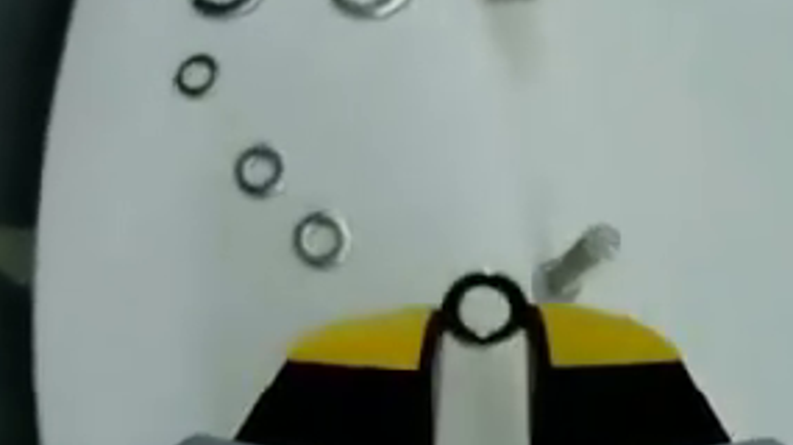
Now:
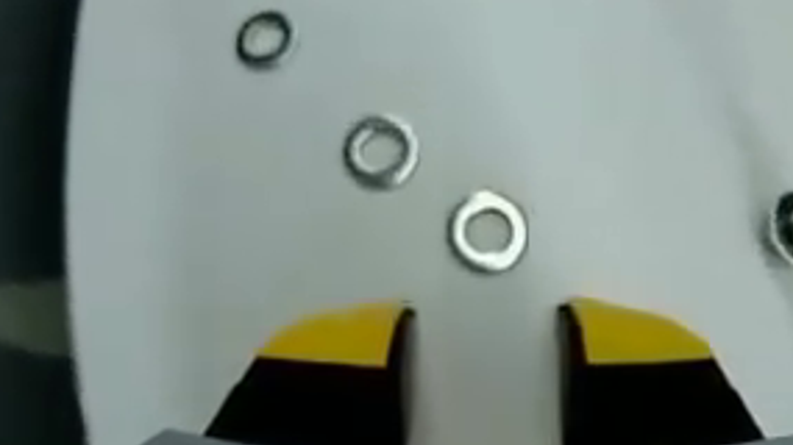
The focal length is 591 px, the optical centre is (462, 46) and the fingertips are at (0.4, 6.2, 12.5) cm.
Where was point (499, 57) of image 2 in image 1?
[360, 114]
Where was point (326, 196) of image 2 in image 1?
[221, 198]
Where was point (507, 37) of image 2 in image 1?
[370, 100]
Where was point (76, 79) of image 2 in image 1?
[60, 82]
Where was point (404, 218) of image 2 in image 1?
[270, 221]
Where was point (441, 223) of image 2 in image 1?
[293, 229]
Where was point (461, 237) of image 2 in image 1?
[304, 241]
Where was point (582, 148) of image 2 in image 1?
[404, 193]
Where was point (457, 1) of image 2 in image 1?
[341, 69]
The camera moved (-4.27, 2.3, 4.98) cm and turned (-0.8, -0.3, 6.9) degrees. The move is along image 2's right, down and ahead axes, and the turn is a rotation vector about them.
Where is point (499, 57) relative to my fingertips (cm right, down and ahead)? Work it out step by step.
In image 1: (360, 114)
Lens distortion: small
With the camera's turn undone = (360, 114) rotated by (0.8, 0.3, -6.9) degrees = (372, 117)
Shift in x = 372 − 499 = -127 px
Pixels from centre = 372 − 462 = -90 px
Depth = (focal length × move right − pixels from centre × move ahead) / shift = (591 × (-4.27) − (-90) × 4.98) / (-127) = (-2523.57 − (-448.2)) / (-127) = -2075.37 / (-127) = 16.3 cm
Right of the camera = (x − centre x) × depth / focal length = (499 − 462) × 16.3 / 591 = 1.0 cm
Down from the camera = (y − centre y) × depth / focal length = (57 − 46) × 16.3 / 591 = 0.3 cm
Offset = (right, down, depth) − fingertips = (1.0, 0.3, 16.3) − (0.4, 6.2, 12.5) = (0.6, -5.9, 3.8) cm
Between the fingers? no
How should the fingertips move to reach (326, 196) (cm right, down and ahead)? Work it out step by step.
In image 1: (221, 198)
Lens distortion: too large to triangulate
Estimated depth ≈ 14.1 cm
Right of the camera ≈ -3.4 cm
Down from the camera ≈ 3.7 cm
Offset = (right, down, depth) − fingertips = (-3.4, 3.7, 14.1) − (0.4, 6.2, 12.5) = (-3.8, -2.5, 1.6) cm
Between the fingers? no
